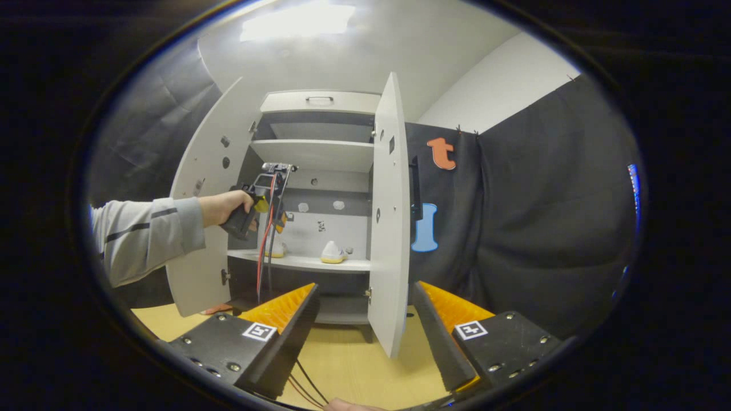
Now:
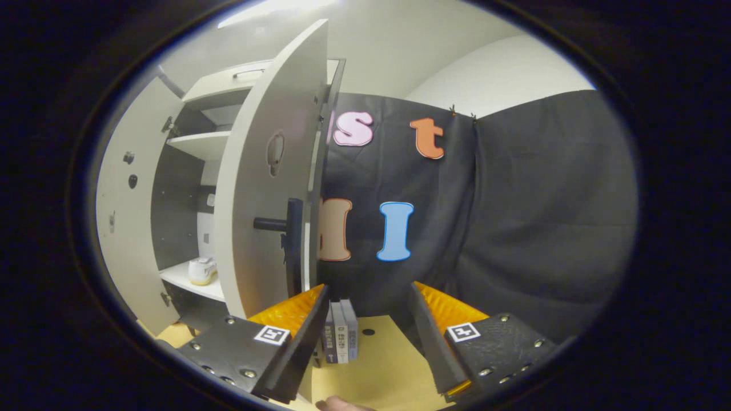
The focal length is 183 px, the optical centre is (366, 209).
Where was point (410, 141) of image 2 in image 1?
[429, 156]
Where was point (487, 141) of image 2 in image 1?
[488, 151]
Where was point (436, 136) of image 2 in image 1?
[448, 151]
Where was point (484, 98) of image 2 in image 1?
[481, 113]
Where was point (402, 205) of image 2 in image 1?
[428, 206]
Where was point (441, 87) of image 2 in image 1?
[446, 109]
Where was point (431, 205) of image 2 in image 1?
[450, 206]
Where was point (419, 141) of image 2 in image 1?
[435, 157]
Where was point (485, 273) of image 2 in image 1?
[502, 258]
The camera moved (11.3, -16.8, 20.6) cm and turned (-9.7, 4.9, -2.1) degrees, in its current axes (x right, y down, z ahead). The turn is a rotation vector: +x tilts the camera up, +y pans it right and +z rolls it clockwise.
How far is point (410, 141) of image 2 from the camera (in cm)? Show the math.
In image 1: (429, 156)
Lens distortion: too large to triangulate
Estimated depth: about 86.9 cm
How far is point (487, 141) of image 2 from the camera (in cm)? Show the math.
In image 1: (488, 151)
Lens distortion: too large to triangulate
Estimated depth: about 82.3 cm
